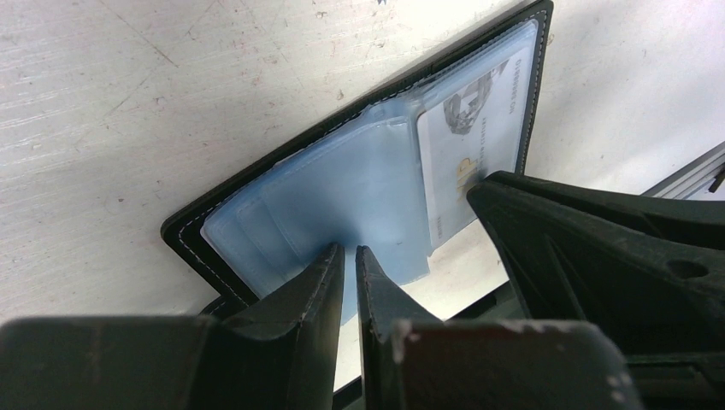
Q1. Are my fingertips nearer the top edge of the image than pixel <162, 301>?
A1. Yes.

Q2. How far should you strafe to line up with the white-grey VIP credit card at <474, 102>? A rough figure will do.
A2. Right 5 centimetres.

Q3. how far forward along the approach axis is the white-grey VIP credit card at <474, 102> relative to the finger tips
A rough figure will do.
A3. 4 centimetres.

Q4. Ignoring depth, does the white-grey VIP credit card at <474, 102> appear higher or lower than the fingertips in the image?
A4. Higher.

